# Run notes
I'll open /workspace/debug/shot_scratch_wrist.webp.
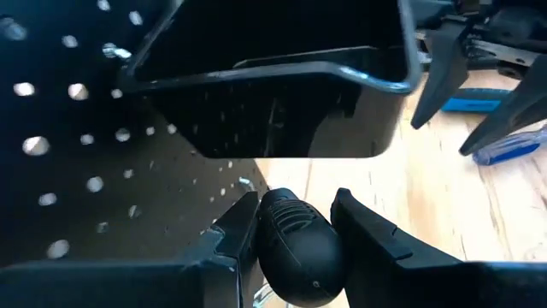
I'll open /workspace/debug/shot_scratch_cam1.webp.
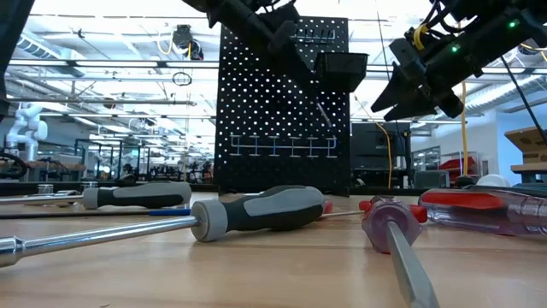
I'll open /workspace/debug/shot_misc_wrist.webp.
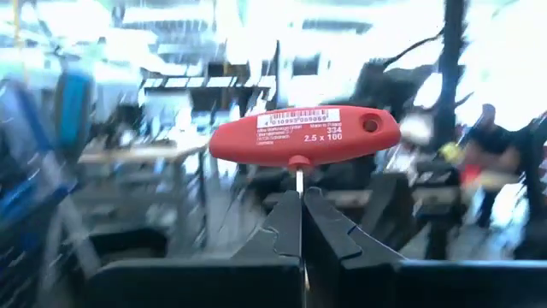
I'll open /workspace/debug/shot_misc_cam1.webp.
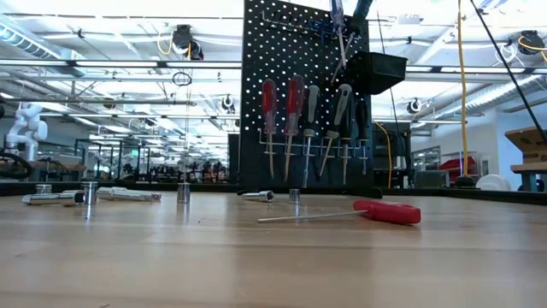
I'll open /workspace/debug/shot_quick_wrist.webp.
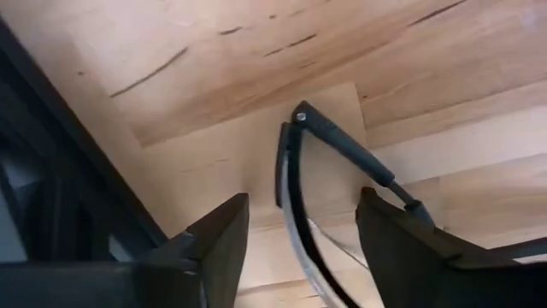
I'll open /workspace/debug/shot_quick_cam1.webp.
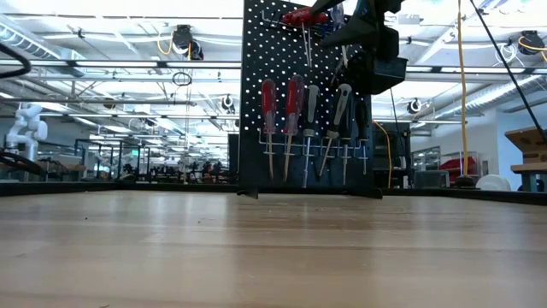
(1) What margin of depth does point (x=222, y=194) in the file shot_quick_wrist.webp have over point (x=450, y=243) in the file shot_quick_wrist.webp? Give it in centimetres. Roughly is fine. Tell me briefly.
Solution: Depth difference is 5 cm.
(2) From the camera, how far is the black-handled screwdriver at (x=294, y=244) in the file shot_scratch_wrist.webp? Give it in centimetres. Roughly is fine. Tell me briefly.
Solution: Estimated at 8 cm.
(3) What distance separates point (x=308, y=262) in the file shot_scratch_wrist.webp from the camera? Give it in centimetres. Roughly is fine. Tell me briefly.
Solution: The camera is 8 cm from point (x=308, y=262) in the file shot_scratch_wrist.webp.
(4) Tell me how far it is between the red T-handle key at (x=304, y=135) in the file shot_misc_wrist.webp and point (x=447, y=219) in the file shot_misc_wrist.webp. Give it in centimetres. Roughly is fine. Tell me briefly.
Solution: Straight line: 18 cm.
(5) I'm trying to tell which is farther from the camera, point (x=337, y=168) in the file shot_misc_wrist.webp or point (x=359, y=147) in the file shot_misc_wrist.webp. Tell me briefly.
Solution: That would be point (x=337, y=168) in the file shot_misc_wrist.webp.
